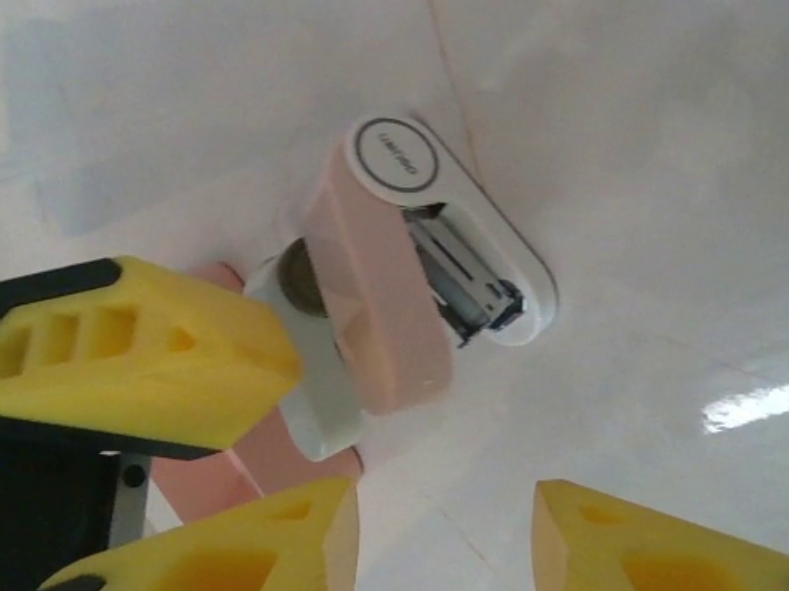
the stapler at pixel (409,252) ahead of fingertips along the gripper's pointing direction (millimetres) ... 63
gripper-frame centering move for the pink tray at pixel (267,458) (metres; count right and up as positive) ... (-0.07, -0.10)
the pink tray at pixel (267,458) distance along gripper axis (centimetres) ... 12
